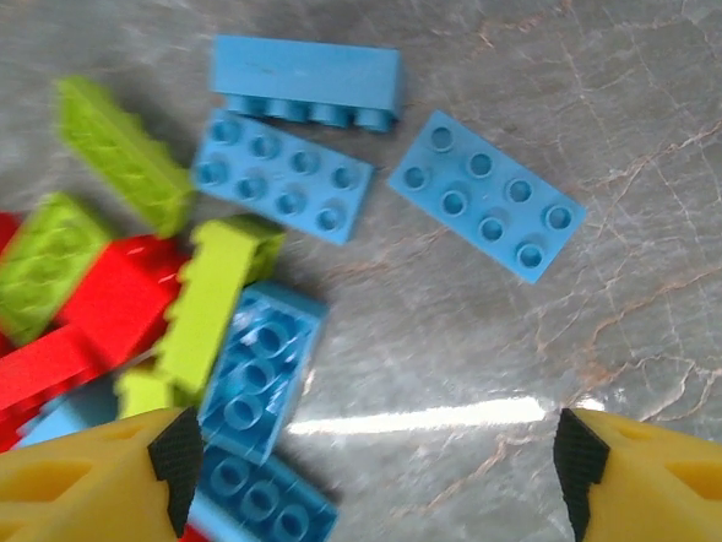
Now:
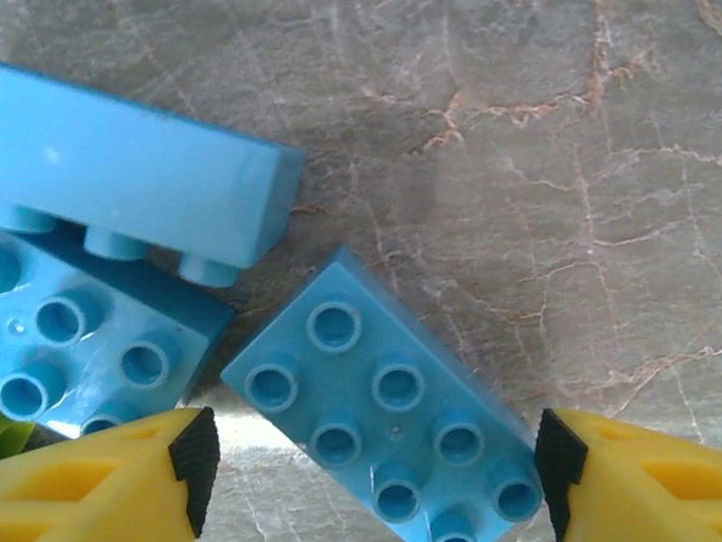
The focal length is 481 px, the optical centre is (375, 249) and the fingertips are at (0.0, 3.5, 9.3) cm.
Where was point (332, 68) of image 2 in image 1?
[415, 23]
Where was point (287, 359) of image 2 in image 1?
[420, 163]
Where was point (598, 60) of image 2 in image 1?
out of view
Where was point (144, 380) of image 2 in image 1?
[344, 186]
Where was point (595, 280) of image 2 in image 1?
[588, 113]
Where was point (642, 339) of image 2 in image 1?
[627, 145]
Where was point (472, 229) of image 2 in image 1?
[507, 97]
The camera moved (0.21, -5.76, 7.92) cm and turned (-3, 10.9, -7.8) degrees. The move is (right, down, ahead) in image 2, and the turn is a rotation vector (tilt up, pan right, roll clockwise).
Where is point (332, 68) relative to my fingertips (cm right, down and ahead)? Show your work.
Same point in image 1: (415, 23)
Lens distortion: small
Corrected for the turn = (415, 23) rotated by (3, -10.9, 7.8) degrees = (356, -6)
Shift in y = -6 - 68 = -74 px
Pixels from centre = -6 - 249 = -255 px
Depth = (focal length * move down - pixels from centre * move ahead) / shift = (481 * (-5.76) - (-255) * 7.92) / (-74) = (-2770.56 - (-2019.6)) / (-74) = -750.96 / (-74) = 10.1 cm
Right of the camera = (x - centre x) * depth / focal length = (332 - 375) * 10.1 / 481 = -0.9 cm
Down from the camera = (y - centre y) * depth / focal length = (68 - 249) * 10.1 / 481 = -3.8 cm
From the fingertips = (right, down, depth) - fingertips = (-0.9, -3.8, 10.1) - (0.0, 3.5, 9.3) = (-0.9, -7.3, 0.8) cm
Between the fingers? no
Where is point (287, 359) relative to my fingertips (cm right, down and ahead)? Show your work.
Same point in image 1: (420, 163)
Lens distortion: small
Corrected for the turn = (420, 163) rotated by (3, -10.9, 7.8) degrees = (342, 138)
Shift in y = 138 - 359 = -221 px
Pixels from centre = 138 - 249 = -111 px
Depth = (focal length * move down - pixels from centre * move ahead) / shift = (481 * (-5.76) - (-111) * 7.92) / (-221) = (-2770.56 - (-879.12)) / (-221) = -1891.44 / (-221) = 8.6 cm
Right of the camera = (x - centre x) * depth / focal length = (287 - 375) * 8.6 / 481 = -1.6 cm
Down from the camera = (y - centre y) * depth / focal length = (359 - 249) * 8.6 / 481 = 2.0 cm
From the fingertips = (right, down, depth) - fingertips = (-1.6, 2.0, 8.6) - (0.0, 3.5, 9.3) = (-1.6, -1.5, -0.7) cm
Between the fingers? maybe
